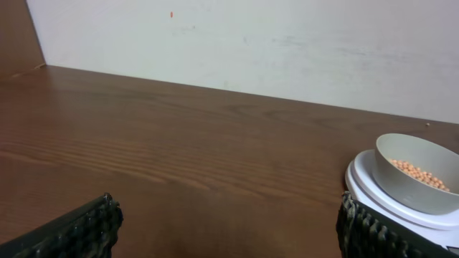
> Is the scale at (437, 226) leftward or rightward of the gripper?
right
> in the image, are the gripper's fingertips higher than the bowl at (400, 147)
no
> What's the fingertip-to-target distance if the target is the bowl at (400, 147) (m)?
0.346 meters
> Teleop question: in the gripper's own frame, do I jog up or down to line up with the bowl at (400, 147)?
down
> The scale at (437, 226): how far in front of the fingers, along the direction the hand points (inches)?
4.8 inches
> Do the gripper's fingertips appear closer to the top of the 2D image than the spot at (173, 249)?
yes
